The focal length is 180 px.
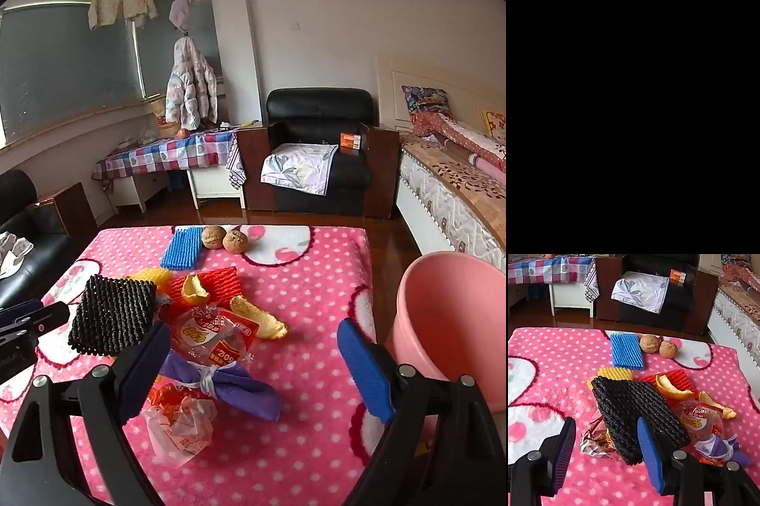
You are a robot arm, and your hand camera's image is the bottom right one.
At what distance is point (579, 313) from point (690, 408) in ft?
5.028

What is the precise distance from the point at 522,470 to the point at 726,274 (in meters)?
1.922

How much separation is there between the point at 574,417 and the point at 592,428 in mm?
50

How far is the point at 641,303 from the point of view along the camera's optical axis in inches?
49.09

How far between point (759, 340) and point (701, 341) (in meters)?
0.663

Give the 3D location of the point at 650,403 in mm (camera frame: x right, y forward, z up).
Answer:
(19, 196, -25)

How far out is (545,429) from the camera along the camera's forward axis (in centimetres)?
21.0

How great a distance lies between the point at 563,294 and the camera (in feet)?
4.364

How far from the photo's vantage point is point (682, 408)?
23.9 cm

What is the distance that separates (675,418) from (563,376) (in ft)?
0.623

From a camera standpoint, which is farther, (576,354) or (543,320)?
(543,320)

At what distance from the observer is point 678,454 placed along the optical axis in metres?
0.080

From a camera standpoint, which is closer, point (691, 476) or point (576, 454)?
point (691, 476)

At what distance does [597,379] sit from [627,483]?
0.397 ft

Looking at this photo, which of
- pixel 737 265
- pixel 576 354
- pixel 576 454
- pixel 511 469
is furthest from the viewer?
pixel 737 265

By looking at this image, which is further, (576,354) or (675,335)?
(675,335)

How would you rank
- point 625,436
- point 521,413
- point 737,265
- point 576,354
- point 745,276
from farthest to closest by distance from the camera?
1. point 737,265
2. point 745,276
3. point 576,354
4. point 521,413
5. point 625,436

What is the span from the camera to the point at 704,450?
17.8cm

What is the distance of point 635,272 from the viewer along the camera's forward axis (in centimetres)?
139.0

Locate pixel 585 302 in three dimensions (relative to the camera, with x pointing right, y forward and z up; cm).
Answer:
(-39.0, 137.3, 64.7)

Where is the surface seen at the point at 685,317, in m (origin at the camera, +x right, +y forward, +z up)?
(0.418, 1.353, 0.490)

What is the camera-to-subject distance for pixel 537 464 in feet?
0.216

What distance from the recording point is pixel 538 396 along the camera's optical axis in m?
0.244
